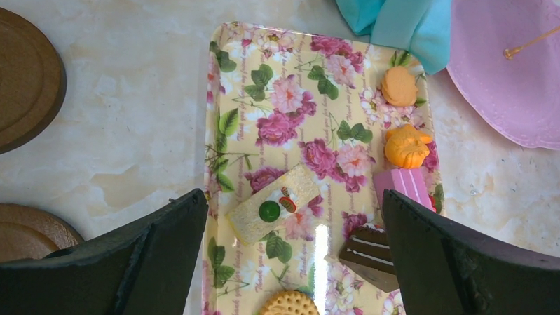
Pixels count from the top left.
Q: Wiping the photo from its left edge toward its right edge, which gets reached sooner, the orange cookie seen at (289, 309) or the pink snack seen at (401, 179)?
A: the orange cookie
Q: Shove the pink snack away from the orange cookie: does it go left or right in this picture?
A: right
